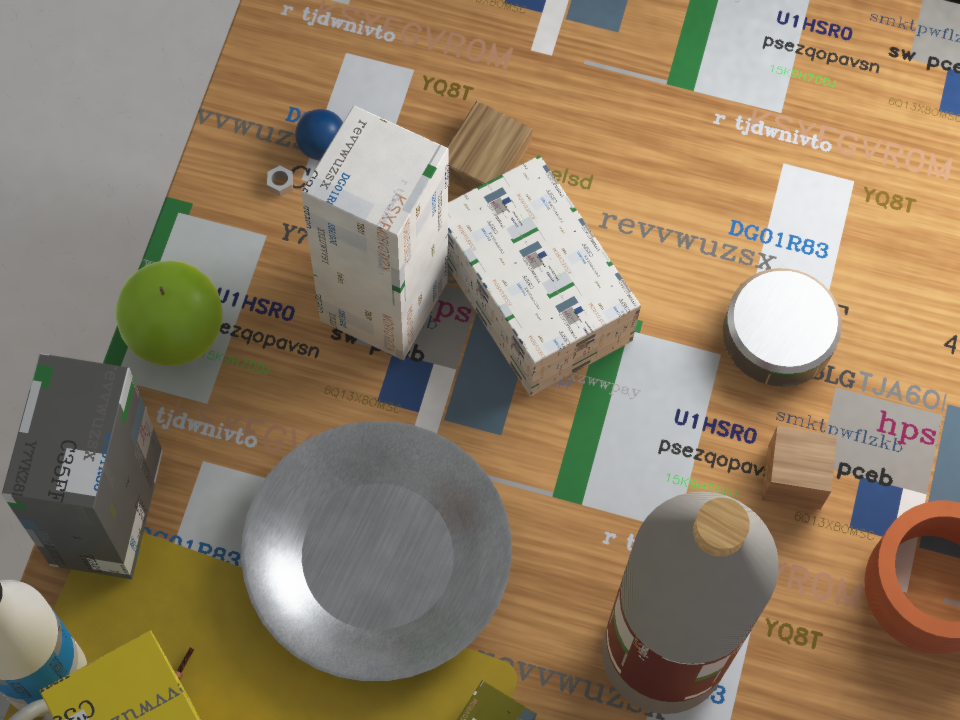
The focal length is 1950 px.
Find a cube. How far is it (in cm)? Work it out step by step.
Location: (799, 467)
Edge pixels: (794, 505), (805, 430)
Apparent span = √((805 - 794)² + (505 - 430)²) = 76 px
Physical span ≈ 5.7 cm
Depth = focal length · physical span / apparent span = 1950 · 5.7 / 76 = 146.2 cm
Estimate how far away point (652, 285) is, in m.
1.485
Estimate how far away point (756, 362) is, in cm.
142.8
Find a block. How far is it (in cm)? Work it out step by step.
Location: (486, 147)
Edge pixels: (462, 187), (506, 116)
Apparent span = √((506 - 462)² + (187 - 116)²) = 84 px
Physical span ≈ 6.6 cm
Depth = focal length · physical span / apparent span = 1950 · 6.6 / 84 = 153.2 cm
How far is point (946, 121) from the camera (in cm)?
154.3
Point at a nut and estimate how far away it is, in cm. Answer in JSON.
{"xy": [276, 174], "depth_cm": 150.8}
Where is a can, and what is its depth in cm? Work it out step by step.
Location: (782, 327)
Edge pixels: (763, 383), (800, 271)
Apparent span = √((800 - 763)² + (383 - 271)²) = 118 px
Physical span ≈ 8.9 cm
Depth = focal length · physical span / apparent span = 1950 · 8.9 / 118 = 147.1 cm
